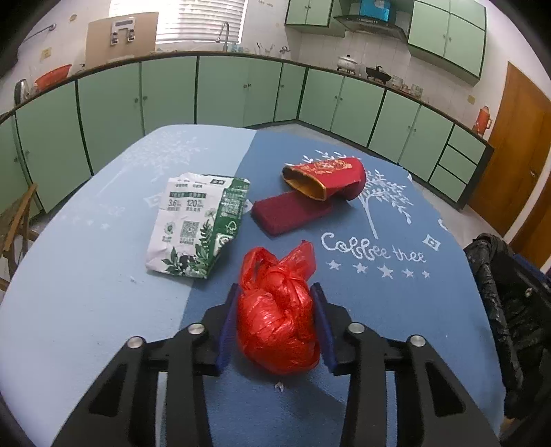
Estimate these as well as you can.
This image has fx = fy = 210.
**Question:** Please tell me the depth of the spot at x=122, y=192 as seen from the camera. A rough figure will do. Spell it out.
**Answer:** Two hundred four millimetres

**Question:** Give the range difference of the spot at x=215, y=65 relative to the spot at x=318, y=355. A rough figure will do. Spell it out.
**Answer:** One thousand forty millimetres

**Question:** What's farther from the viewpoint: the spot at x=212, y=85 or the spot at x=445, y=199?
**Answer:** The spot at x=445, y=199

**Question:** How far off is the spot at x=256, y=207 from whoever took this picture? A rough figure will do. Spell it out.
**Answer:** One hundred ninety-six millimetres

